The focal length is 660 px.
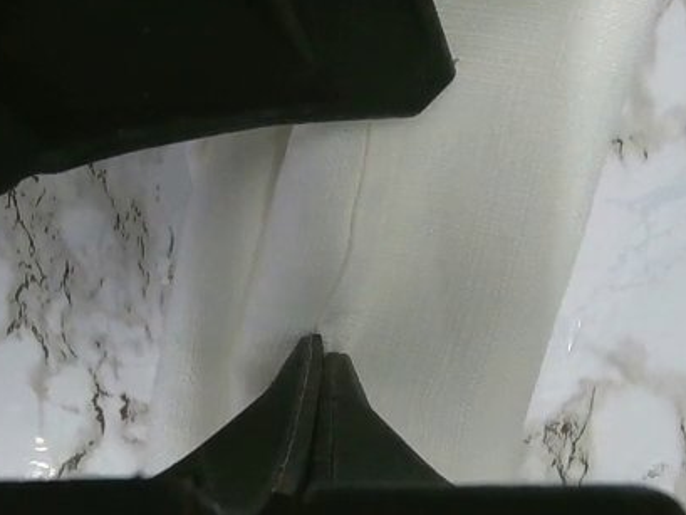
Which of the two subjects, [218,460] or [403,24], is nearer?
[218,460]

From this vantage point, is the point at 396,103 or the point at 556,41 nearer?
the point at 396,103

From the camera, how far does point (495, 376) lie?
16.8 cm

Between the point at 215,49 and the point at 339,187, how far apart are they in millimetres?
71

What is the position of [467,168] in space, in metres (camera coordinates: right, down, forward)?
(0.030, -0.021, 0.158)

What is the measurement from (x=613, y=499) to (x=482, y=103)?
133 millimetres

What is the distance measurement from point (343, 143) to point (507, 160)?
0.040 m

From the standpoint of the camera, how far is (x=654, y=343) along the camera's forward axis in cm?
16.9

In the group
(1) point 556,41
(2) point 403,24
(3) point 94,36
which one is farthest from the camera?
(1) point 556,41

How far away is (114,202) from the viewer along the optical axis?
0.513 ft

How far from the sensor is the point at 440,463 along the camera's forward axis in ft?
0.565

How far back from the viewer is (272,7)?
0.089m

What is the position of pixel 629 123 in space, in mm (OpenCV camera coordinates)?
(69, -32, 158)

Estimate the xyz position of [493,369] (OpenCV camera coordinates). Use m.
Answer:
(0.039, 0.029, 0.168)

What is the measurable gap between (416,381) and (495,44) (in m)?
0.084

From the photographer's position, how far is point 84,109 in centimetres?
7.6

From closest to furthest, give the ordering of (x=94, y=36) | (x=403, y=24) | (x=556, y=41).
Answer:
(x=94, y=36)
(x=403, y=24)
(x=556, y=41)

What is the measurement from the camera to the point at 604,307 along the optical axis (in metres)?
0.166

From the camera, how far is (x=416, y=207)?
0.524 ft

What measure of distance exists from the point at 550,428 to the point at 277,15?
0.130m

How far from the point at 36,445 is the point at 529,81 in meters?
0.152

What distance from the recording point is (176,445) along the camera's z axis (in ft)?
0.545
